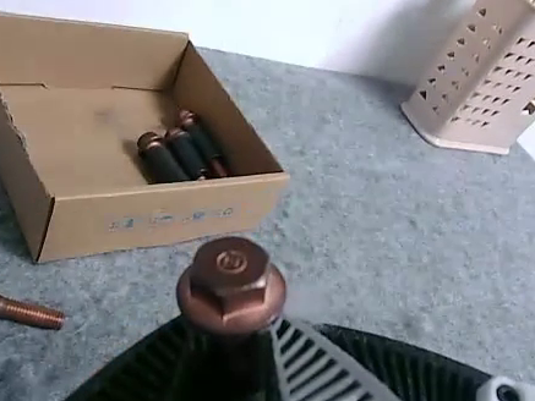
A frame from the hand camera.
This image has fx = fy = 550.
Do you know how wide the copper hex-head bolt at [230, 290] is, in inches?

approximately 0.9 in

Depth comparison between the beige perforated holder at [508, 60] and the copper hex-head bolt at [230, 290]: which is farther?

the beige perforated holder

